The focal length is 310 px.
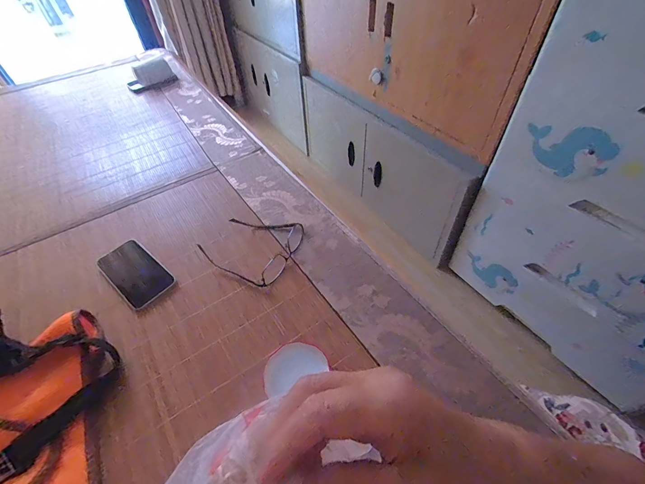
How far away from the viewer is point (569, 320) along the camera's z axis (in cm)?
77.2

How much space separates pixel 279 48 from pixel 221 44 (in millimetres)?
552

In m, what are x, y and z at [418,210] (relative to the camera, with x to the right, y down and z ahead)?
(0.323, -0.107, 1.054)

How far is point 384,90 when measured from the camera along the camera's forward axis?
0.943 meters

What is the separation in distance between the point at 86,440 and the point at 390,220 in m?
1.039

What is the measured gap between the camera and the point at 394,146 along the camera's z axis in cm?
101.3

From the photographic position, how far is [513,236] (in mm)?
794

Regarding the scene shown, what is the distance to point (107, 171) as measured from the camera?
2.391ft

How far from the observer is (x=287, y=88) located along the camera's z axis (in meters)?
1.448

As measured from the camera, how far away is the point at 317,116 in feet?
4.400

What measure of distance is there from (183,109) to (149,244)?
1.734 ft

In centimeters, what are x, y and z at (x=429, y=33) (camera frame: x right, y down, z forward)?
(25.9, -50.5, 75.8)

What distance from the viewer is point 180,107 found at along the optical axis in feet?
2.995

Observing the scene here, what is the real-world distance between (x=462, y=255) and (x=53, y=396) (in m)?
0.975

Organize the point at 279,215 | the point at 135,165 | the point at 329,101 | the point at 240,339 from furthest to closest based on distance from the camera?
the point at 329,101
the point at 135,165
the point at 279,215
the point at 240,339

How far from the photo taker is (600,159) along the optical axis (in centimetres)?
57.8

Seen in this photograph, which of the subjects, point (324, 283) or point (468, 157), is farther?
point (468, 157)

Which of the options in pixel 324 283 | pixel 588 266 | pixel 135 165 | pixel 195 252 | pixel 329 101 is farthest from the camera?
pixel 329 101

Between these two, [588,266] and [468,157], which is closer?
[588,266]

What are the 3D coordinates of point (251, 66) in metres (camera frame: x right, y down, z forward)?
(-0.376, -0.926, 1.653)

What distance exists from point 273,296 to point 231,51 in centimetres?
182.9

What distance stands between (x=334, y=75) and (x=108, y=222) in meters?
0.890

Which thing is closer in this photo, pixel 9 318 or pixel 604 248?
pixel 9 318
